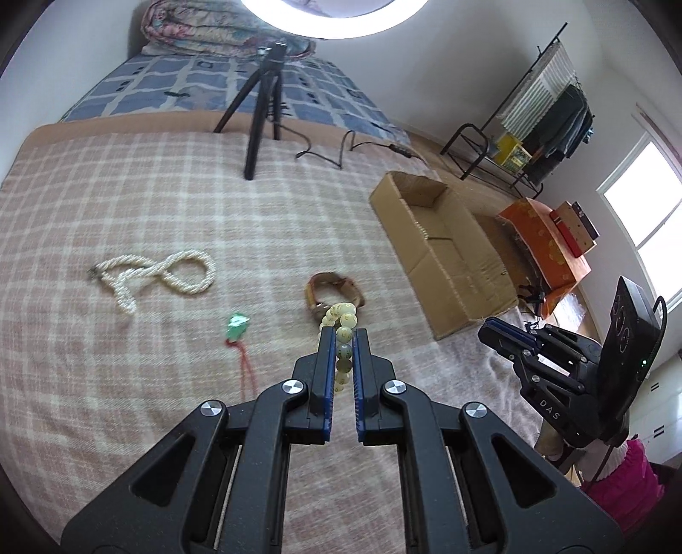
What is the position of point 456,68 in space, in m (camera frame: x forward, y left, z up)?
(1.383, -0.849, 1.477)

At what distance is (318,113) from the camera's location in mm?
608

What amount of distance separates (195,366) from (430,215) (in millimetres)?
448

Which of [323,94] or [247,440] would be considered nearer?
[247,440]

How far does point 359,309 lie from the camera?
0.296 meters

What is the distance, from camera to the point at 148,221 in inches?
9.24

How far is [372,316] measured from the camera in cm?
29.6

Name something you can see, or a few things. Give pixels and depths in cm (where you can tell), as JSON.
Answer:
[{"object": "orange box", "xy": [546, 238], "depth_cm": 128.4}, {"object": "cream bead bracelet", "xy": [343, 336]}, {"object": "twisted pearl necklace", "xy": [169, 275]}, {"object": "clothes rack", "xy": [550, 115]}]

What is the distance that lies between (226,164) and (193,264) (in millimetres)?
179

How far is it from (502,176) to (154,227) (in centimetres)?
311.1

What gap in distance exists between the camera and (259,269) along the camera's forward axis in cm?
26.9

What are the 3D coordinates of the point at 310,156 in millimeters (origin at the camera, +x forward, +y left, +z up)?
(432, 55, 198)

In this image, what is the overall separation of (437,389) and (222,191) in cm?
36.5

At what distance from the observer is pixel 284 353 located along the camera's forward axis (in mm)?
231

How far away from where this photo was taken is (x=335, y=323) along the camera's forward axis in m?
0.151

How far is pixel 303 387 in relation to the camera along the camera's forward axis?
0.244 feet

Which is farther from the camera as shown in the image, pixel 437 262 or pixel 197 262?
pixel 437 262

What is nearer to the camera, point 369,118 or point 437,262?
point 437,262
